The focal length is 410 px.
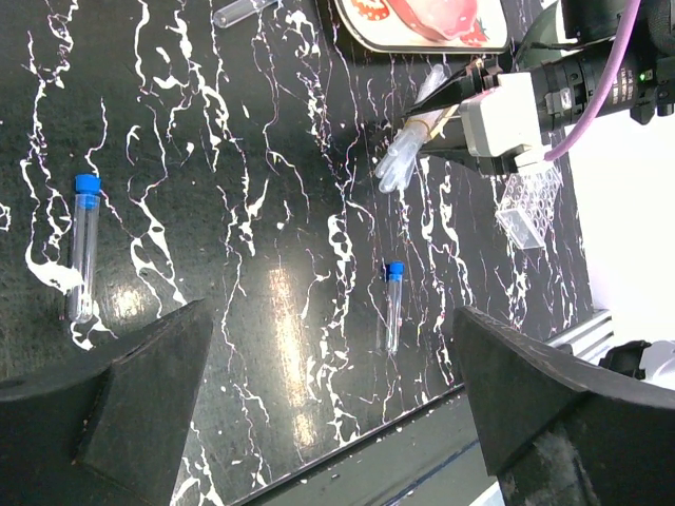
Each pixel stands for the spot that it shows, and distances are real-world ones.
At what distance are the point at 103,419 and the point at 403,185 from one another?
385 mm

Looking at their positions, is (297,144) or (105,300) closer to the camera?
(105,300)

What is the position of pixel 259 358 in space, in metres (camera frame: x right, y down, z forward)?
(-0.061, 0.078, 0.315)

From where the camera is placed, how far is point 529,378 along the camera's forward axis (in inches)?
3.59

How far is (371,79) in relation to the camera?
0.427 metres

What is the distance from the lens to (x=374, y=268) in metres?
0.402

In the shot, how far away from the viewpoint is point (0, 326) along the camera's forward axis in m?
0.220

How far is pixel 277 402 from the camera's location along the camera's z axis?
12.61 inches

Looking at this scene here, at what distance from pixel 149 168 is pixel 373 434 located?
296mm

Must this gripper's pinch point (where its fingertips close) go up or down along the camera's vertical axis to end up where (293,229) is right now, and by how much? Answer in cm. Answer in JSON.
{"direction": "up", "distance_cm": 4.3}

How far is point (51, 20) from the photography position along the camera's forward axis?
25.0cm

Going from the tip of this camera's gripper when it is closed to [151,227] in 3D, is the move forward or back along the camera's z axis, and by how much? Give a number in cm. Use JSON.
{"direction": "forward", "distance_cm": 12.5}

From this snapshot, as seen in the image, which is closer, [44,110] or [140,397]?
[140,397]

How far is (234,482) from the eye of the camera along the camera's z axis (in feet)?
0.960

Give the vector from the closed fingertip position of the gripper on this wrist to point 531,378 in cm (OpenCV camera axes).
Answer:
(4.5, 0.8, -5.9)

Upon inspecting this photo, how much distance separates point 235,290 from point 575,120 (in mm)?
305

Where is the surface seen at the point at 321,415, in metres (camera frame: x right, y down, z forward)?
(-0.015, 0.134, 0.345)

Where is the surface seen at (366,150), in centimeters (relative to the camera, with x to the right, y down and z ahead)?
(2.8, -10.7, 41.1)

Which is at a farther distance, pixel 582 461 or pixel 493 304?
pixel 493 304

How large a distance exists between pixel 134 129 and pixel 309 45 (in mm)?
187

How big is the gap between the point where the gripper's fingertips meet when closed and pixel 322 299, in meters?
0.210

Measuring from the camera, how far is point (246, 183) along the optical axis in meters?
0.323

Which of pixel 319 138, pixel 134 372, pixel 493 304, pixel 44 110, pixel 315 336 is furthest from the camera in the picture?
pixel 493 304

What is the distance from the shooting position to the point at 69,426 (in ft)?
0.223

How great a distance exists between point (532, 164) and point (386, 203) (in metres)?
0.156

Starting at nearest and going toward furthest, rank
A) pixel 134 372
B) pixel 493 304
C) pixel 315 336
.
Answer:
1. pixel 134 372
2. pixel 315 336
3. pixel 493 304

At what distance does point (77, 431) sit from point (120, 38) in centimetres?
28.9
